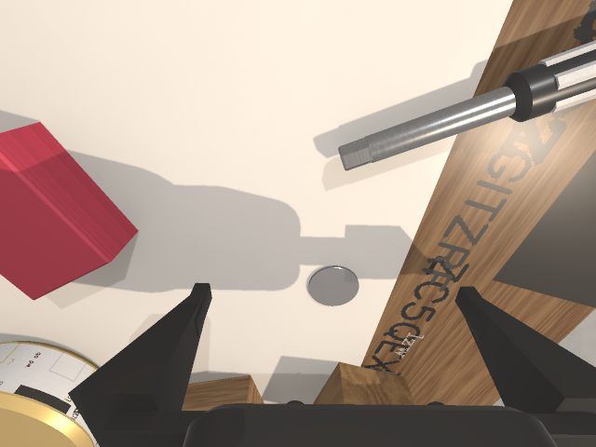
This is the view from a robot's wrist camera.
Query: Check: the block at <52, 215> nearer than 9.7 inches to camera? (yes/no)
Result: yes
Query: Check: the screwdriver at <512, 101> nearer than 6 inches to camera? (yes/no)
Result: yes
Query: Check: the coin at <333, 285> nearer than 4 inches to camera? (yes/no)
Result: no
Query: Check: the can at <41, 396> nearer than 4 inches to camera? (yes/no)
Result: no
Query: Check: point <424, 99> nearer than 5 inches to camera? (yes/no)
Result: yes
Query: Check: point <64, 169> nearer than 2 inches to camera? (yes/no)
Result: no
